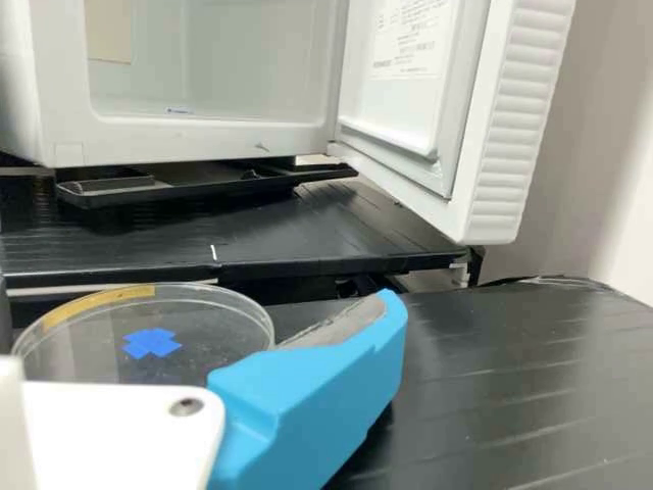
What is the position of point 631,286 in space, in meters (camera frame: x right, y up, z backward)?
(0.180, -0.025, -0.270)

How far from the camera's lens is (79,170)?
1.145ft

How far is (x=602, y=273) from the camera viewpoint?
28.8 cm

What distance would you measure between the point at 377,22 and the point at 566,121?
0.609ft

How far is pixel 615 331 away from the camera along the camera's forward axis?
0.710 ft

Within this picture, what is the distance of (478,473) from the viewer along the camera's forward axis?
129 millimetres

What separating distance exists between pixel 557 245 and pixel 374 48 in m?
0.230

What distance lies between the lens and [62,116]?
0.311 m

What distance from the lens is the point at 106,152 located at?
0.340 m

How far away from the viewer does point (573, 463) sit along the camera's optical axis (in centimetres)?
13.5

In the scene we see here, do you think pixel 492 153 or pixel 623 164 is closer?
pixel 492 153

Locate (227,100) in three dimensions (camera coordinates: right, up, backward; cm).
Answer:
(-14.3, 19.9, -61.7)

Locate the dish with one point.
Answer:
[152, 341]

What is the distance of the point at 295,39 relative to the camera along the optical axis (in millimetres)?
529

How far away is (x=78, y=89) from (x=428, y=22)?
24.4 cm

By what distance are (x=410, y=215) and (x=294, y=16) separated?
286mm

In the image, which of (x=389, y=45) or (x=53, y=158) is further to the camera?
(x=389, y=45)

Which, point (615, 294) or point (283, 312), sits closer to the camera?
point (283, 312)
